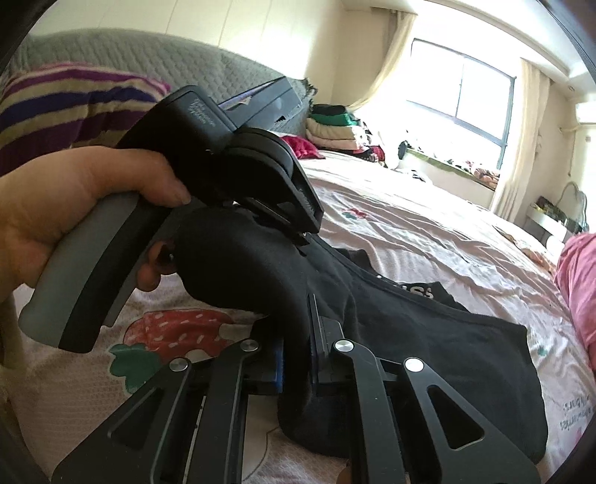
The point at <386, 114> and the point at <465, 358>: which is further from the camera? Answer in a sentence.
Seen from the camera, of the point at <386, 114> and the point at <465, 358> the further one is the point at <386, 114>.
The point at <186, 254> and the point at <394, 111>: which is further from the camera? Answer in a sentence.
Seen from the camera, of the point at <186, 254> and the point at <394, 111> the further one is the point at <394, 111>.
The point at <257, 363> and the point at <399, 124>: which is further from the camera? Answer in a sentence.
Seen from the camera, of the point at <257, 363> and the point at <399, 124> the further one is the point at <399, 124>.
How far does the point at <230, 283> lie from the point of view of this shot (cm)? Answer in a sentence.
The point at <230, 283> has a depth from the camera of 8.1 cm.
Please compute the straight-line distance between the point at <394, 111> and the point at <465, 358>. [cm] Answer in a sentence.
A straight line from the point at <394, 111> to the point at <465, 358> would be 278.2 cm long.
